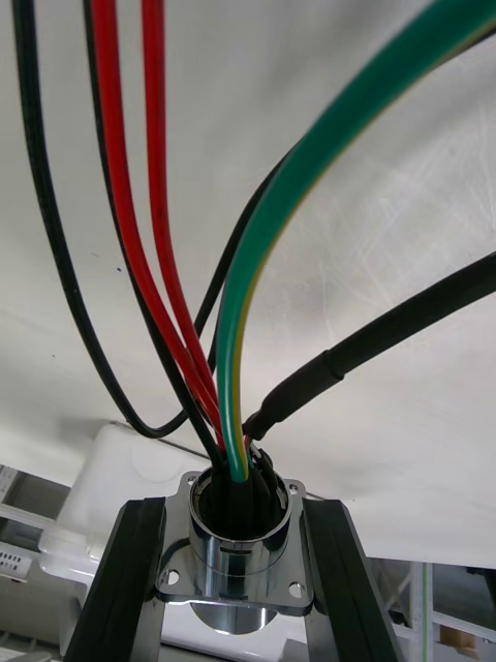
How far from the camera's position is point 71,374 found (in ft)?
1.021

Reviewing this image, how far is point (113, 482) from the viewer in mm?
340

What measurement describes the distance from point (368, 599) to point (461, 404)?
0.514 ft

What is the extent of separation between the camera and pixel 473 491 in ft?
0.979

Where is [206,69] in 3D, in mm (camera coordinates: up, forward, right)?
(67, 103, -10)

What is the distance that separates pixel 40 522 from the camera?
235.7 centimetres

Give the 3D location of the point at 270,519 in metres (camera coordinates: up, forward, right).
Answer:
(-0.046, 0.098, 0.006)

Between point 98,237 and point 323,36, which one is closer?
point 323,36

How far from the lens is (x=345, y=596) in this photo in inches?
3.04

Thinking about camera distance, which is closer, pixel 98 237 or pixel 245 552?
pixel 245 552

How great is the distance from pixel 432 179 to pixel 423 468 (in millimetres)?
233

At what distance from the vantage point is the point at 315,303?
16.7 centimetres

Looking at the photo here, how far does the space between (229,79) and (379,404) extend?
17.9 cm

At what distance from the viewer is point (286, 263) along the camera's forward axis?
15.2cm

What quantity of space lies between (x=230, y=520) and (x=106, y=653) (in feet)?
0.118

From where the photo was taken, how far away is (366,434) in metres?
0.261

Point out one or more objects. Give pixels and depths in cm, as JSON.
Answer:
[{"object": "flanged socket", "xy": [245, 546], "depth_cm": 9.0}]

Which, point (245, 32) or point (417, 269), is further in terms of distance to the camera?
point (417, 269)
